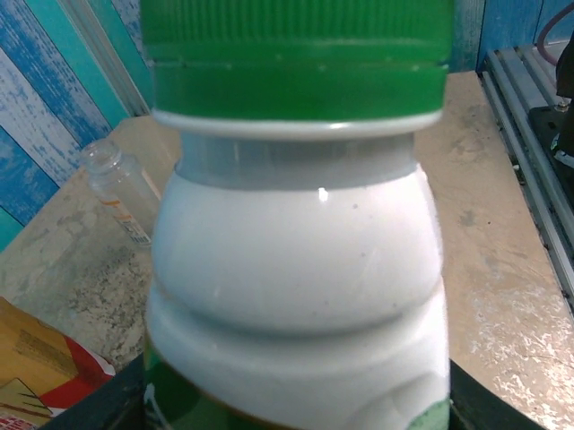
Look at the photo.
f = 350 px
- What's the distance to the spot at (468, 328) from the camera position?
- 28.7 centimetres.
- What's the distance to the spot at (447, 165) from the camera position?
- 42.7 centimetres.
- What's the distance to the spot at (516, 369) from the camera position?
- 25.8 centimetres.
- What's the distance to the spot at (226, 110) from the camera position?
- 5.0 centimetres.
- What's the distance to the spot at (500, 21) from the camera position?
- 56.7 centimetres.
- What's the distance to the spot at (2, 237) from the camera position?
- 54.4 centimetres.
